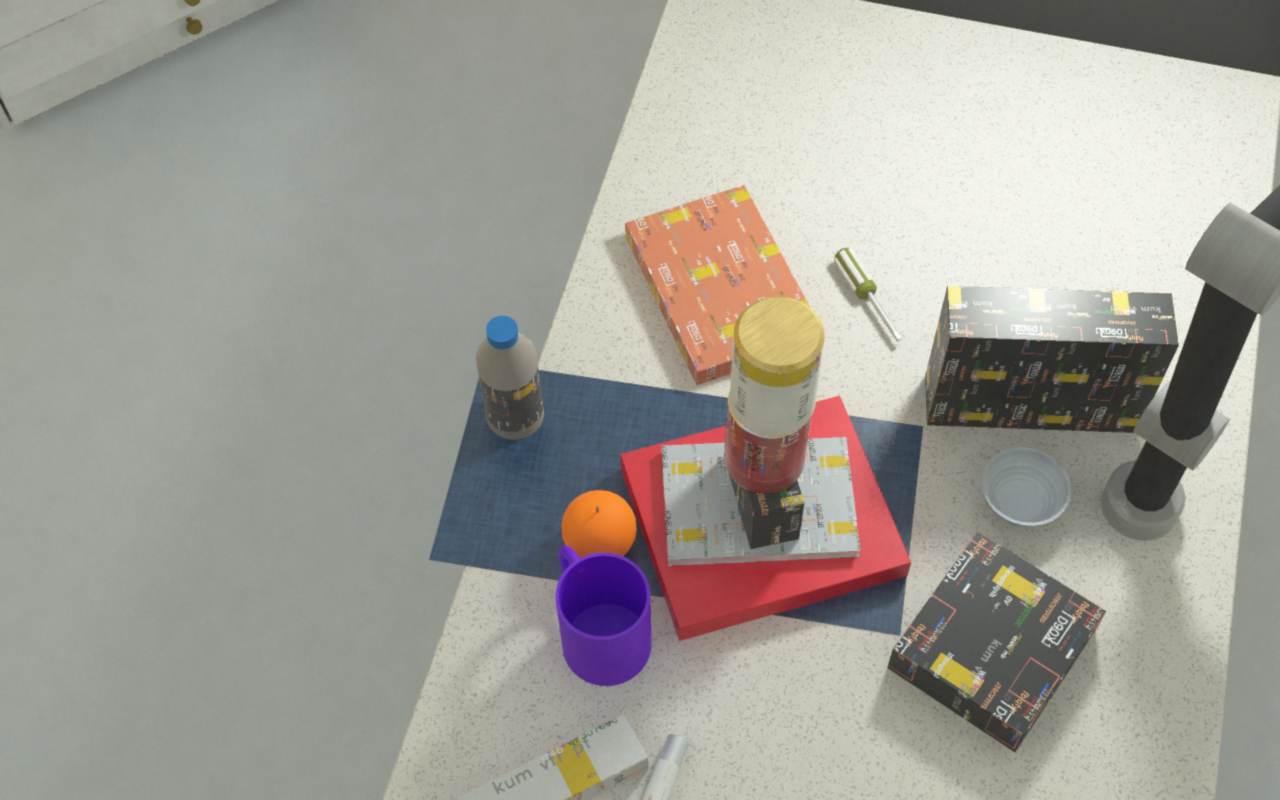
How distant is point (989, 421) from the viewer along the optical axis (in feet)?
5.517

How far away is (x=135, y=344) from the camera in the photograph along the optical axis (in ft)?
8.426

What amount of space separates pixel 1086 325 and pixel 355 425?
125.8cm

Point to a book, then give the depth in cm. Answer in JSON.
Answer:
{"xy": [718, 518], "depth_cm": 159.5}

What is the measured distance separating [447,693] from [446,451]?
0.934 m

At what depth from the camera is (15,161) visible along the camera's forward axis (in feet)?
9.057

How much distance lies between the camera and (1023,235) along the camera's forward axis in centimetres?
181.8

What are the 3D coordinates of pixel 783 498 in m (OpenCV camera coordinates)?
(0.131, 0.090, 1.520)

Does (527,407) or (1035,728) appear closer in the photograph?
(1035,728)

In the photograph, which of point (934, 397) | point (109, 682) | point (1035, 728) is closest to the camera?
point (1035, 728)

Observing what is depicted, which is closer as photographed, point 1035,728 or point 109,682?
point 1035,728

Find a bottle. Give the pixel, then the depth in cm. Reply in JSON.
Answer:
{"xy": [509, 380], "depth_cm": 159.9}

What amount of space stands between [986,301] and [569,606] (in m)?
0.487

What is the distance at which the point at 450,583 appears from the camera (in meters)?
2.350

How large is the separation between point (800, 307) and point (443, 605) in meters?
1.113

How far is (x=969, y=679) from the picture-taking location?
1504 millimetres

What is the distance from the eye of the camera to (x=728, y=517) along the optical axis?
159.6 centimetres

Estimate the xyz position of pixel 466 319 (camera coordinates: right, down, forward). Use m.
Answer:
(-0.269, -0.125, 2.582)

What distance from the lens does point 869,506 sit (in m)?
1.614
